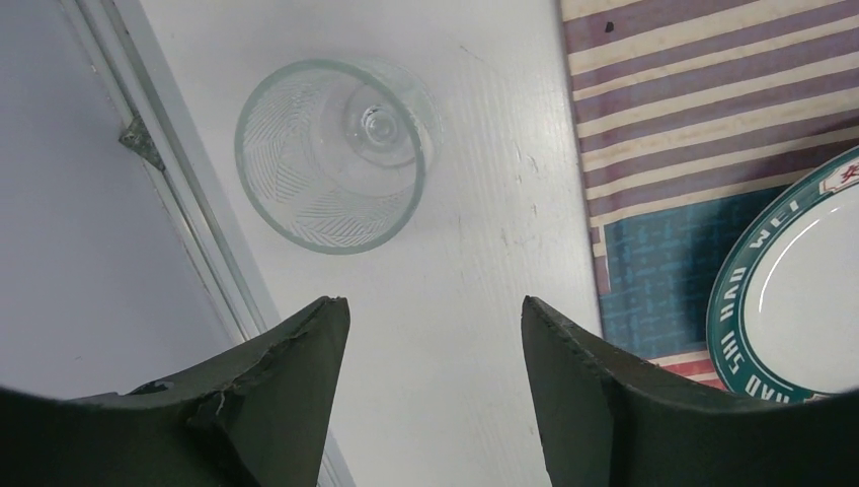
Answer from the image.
1. Is the claim 'the placemat at pixel (x=714, y=81) is not on the left side of the photo' correct?
yes
2. Does the part of the placemat at pixel (x=714, y=81) lie within pixel columns width / 2 to width?
yes
